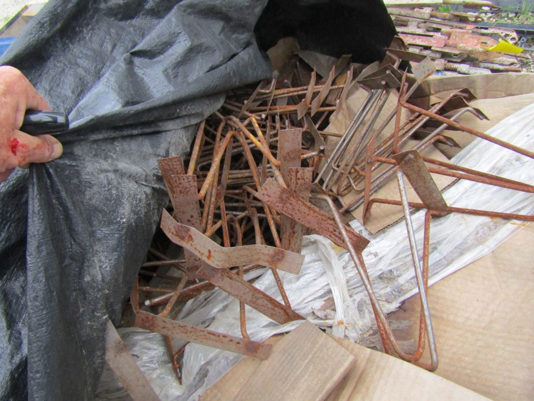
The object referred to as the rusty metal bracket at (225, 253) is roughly 7 inches long.
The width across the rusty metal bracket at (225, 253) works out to 1 inch.
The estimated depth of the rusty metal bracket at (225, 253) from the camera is 19 inches.
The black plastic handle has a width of 1 inch.
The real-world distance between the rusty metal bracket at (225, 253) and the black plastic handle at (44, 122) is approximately 10 inches.
